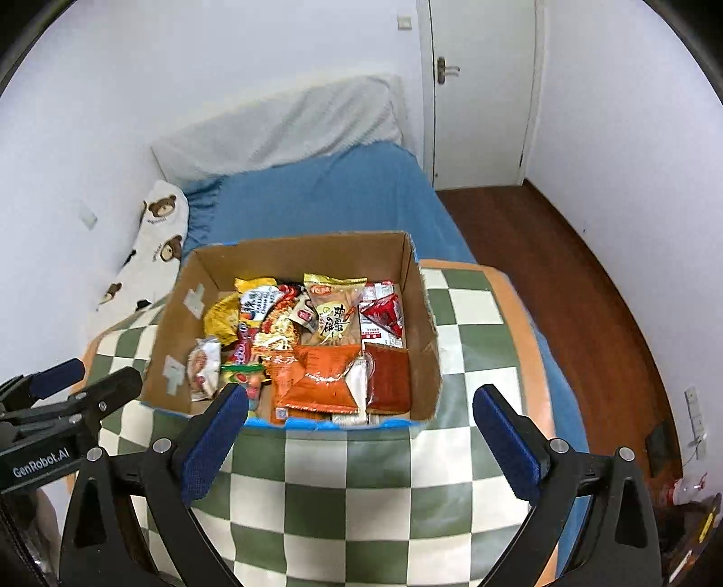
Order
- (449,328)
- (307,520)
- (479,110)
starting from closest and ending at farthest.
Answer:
(307,520)
(449,328)
(479,110)

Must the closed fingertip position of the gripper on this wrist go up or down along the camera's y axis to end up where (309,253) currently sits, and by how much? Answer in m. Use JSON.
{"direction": "up", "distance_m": 0.109}

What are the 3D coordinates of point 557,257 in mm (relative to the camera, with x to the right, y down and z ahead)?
(1261, -310, 1426)

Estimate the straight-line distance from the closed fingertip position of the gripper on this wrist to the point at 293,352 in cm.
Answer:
22.9

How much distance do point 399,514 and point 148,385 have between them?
0.339m

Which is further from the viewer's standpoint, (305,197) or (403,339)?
(305,197)

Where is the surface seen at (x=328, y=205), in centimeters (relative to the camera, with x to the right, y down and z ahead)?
(-13.0, -41.2, 108.2)

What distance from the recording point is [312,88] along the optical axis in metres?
1.097

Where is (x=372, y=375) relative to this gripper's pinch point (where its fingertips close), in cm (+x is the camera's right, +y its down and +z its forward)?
(1.4, 4.4, 18.8)

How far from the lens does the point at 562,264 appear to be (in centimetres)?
139.3

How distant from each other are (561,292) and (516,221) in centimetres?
60.3

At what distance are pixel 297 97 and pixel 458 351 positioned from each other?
1.456m

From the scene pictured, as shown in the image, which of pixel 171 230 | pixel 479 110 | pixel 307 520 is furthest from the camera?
pixel 479 110

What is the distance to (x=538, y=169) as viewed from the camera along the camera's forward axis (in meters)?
1.560

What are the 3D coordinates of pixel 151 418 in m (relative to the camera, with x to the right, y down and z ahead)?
(-0.324, 0.174, 0.314)

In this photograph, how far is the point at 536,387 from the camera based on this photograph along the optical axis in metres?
0.315

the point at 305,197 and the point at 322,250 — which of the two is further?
the point at 305,197

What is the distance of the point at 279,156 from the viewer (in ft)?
4.437

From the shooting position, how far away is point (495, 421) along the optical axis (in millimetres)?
86

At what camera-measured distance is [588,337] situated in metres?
1.118

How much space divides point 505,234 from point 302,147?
4.363ft

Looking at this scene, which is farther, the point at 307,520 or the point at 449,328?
the point at 449,328

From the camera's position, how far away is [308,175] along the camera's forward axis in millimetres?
1242

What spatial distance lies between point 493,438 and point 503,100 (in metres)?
1.957

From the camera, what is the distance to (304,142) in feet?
4.340

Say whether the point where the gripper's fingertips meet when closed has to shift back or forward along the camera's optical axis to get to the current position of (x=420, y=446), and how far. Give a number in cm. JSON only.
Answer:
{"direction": "forward", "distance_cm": 16.9}

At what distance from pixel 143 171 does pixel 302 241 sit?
4.869 feet
